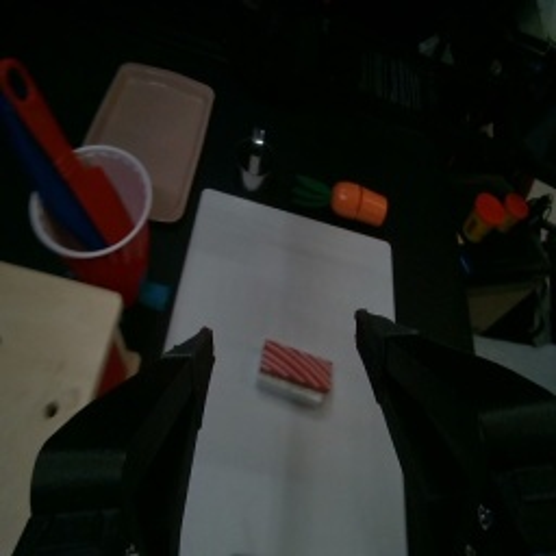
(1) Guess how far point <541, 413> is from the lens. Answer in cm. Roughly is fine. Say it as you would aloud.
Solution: Seven centimetres
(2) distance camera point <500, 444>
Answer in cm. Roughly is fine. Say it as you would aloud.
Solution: Seven centimetres
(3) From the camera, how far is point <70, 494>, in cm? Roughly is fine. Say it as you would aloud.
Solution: Seven centimetres
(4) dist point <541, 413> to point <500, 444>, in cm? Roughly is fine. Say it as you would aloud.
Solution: One centimetre
